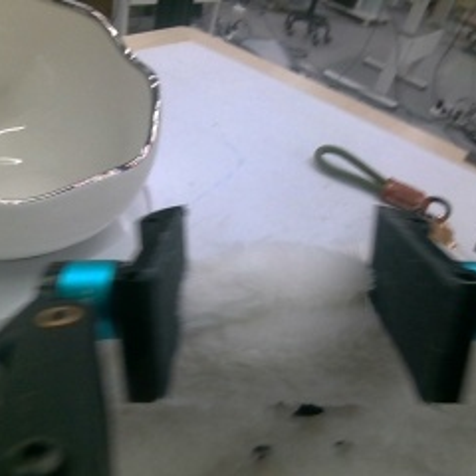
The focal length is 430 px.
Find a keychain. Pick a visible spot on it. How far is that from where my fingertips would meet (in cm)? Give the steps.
Where the fingertips would meet: at (279, 266), depth: about 11.4 cm
Keychain: at (391, 191), depth: about 35.6 cm
Ahead = object depth - fingertip depth = 35.6 - 11.4 = 24.2 cm
Right of the fingertips: about 11.4 cm
Down from the fingertips: about -4.6 cm
Distance = sqrt(ahead^2 + right^2 + down^2) = sqrt(24.2^2 + 11.4^2 + (-4.6)^2) = 27.1 cm
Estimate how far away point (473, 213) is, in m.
0.389
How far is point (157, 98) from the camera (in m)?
0.202
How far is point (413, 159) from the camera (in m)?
0.448
